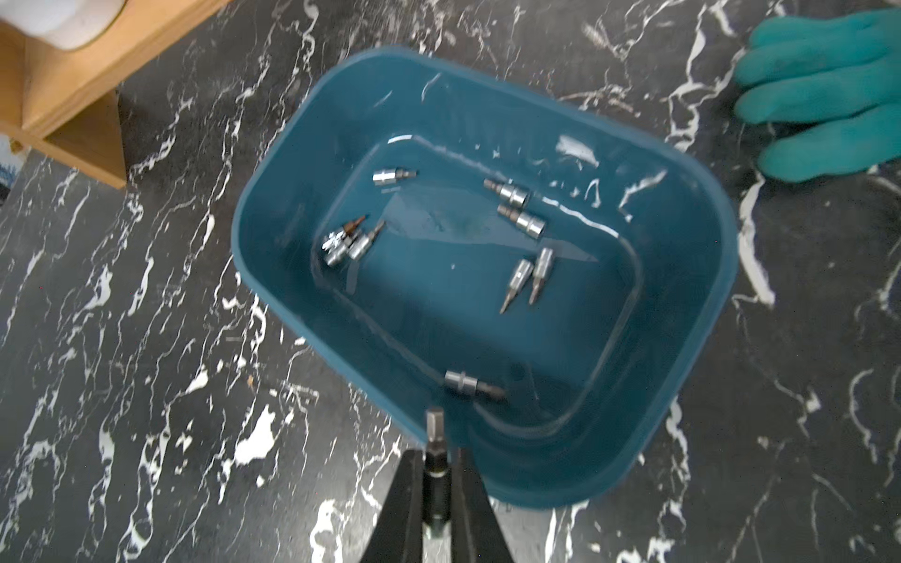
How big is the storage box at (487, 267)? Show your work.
Physical size ≈ 24.8 cm
Edge pixels: (274, 144), (684, 381)
Apparent size = √((684 − 274)² + (381 − 144)²) = 474 px
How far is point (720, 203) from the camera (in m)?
0.13
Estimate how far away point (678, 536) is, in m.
0.16
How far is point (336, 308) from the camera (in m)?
0.23
